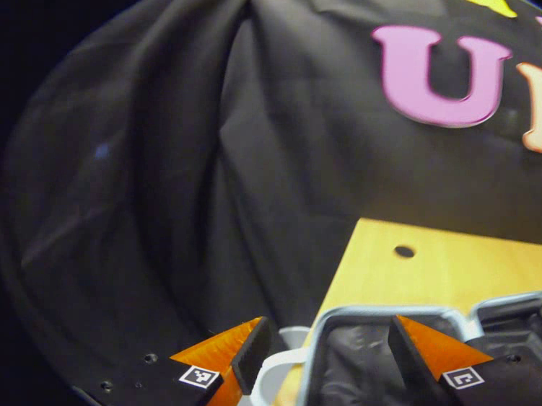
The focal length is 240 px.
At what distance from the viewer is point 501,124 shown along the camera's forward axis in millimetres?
332

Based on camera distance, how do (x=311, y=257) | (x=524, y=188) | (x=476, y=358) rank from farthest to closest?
(x=311, y=257) → (x=524, y=188) → (x=476, y=358)

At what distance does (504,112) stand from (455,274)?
1.660 feet

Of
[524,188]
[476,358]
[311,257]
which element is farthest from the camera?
[311,257]

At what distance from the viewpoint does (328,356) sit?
0.243 metres

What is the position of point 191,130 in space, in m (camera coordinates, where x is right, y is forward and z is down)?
(-0.224, 0.576, -0.220)

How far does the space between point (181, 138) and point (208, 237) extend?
33.9cm

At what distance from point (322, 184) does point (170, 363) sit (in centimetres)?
63.5

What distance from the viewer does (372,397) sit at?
0.165 meters

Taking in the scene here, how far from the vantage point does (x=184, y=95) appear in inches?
20.51

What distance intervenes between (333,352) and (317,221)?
50.2cm

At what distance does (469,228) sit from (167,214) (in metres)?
0.844

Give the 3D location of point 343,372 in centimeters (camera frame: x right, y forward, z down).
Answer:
(7.7, 21.4, 25.1)

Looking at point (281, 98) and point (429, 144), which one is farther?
point (281, 98)

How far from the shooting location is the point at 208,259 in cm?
69.2

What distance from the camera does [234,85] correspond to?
596mm

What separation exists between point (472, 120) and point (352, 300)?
1.827 ft

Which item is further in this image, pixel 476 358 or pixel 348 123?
pixel 348 123

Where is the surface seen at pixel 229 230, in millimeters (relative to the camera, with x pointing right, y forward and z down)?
(-134, 731, 96)

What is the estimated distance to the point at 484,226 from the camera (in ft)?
1.487

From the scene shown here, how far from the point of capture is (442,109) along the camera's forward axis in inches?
15.70

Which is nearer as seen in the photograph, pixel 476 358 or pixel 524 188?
pixel 476 358

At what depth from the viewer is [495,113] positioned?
1.079 feet
